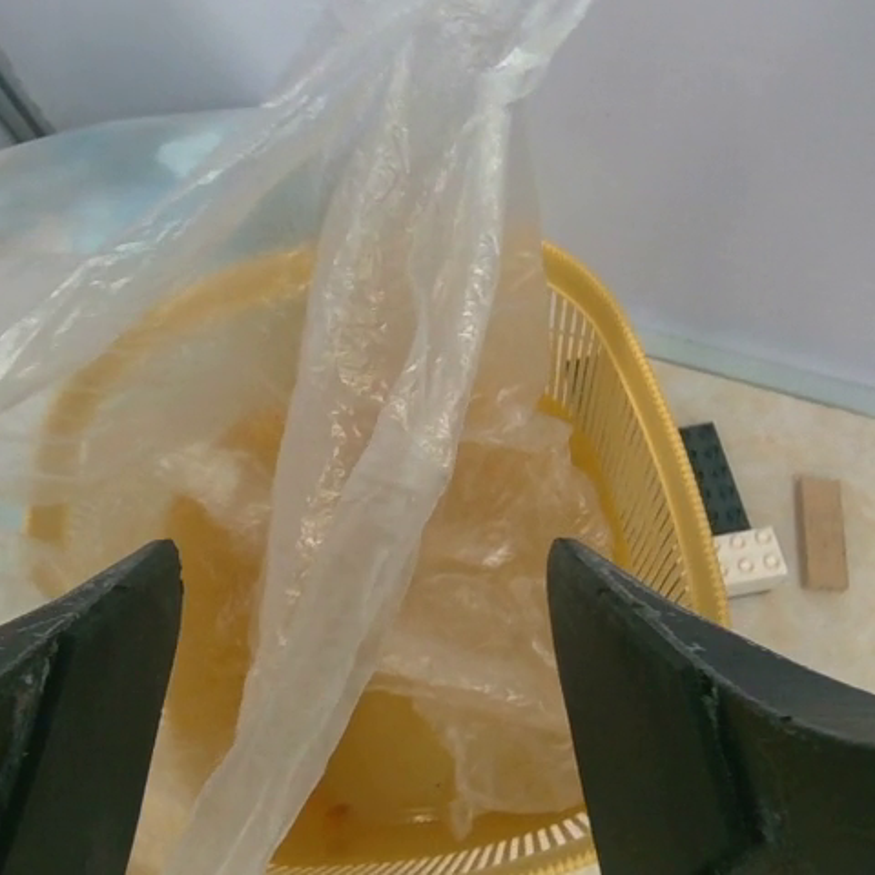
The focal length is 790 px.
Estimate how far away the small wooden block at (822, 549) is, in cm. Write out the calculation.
Real size ≈ 7.7 cm
Opposite edges: (819, 479), (825, 590)
Size in the image = √((825 − 819)² + (590 − 479)²) = 111 px
Distance = focal length × real size ÷ size in the image = 790 × 7.7 ÷ 111 = 54.8 cm
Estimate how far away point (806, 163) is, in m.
0.457
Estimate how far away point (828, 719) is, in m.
0.070
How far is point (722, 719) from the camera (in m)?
0.075
